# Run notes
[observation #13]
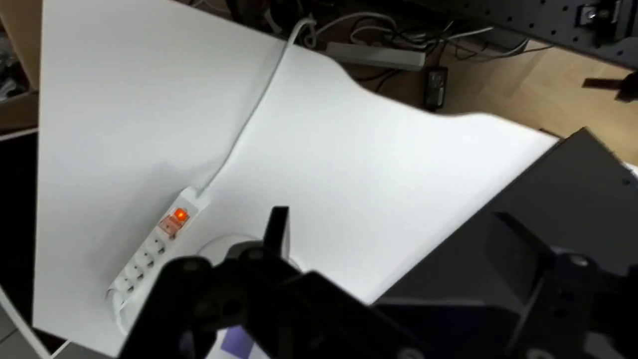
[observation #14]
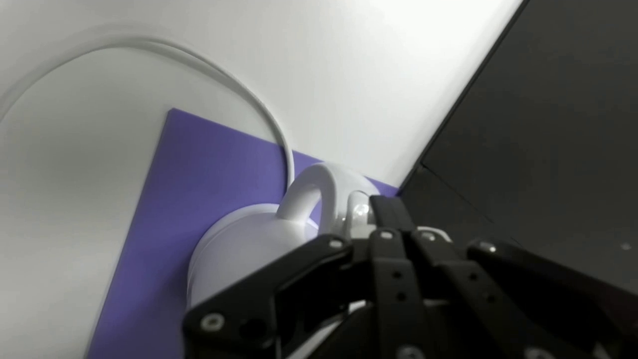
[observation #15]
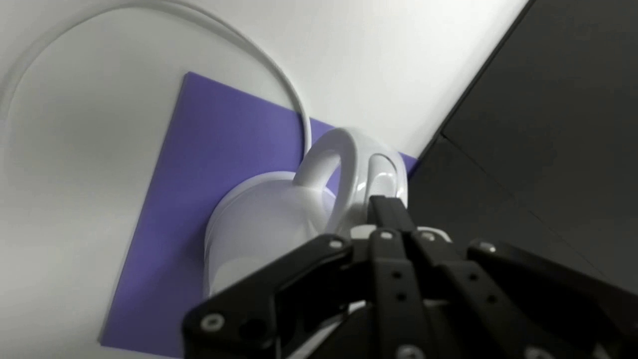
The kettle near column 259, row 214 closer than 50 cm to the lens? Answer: Yes
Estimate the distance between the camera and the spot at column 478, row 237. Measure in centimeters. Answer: Roughly 40.5 cm.
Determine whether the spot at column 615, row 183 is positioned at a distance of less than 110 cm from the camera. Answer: Yes
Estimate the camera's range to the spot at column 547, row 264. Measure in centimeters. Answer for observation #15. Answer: Its depth is about 11.2 cm.
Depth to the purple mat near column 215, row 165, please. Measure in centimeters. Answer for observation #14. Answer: Looks like 32.2 cm.
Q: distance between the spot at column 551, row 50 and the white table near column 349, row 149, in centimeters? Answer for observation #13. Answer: Close to 94.5 cm.
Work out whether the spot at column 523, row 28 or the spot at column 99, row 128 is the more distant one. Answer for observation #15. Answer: The spot at column 523, row 28.
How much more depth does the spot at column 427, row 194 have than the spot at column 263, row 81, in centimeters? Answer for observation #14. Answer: It's 5.9 cm deeper.
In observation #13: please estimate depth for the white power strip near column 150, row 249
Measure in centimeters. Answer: That's 68.9 cm.
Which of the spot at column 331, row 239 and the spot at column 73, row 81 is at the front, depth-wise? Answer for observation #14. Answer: The spot at column 331, row 239, I think.
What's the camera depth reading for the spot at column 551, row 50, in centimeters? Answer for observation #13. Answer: Somewhere near 115.7 cm.
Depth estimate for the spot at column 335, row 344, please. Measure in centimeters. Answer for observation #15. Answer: That's 8.3 cm.
